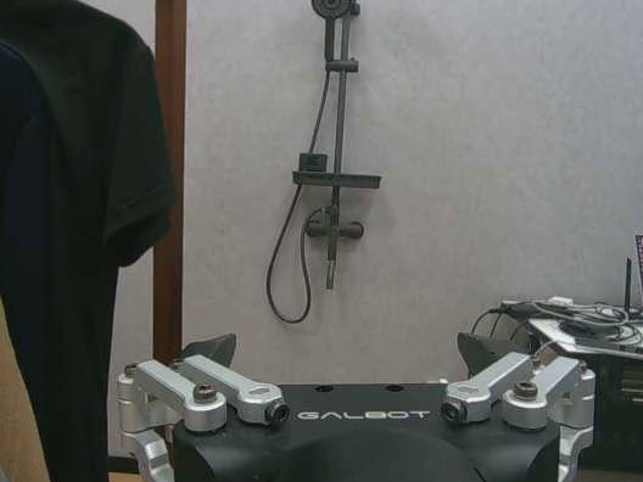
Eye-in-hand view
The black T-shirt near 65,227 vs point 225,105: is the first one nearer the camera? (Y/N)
Y

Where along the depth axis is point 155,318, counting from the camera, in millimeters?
840 mm

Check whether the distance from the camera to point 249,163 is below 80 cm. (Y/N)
N

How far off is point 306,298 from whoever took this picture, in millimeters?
1662 mm

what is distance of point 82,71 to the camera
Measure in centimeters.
46.3 cm

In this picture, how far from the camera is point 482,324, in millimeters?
1612 mm

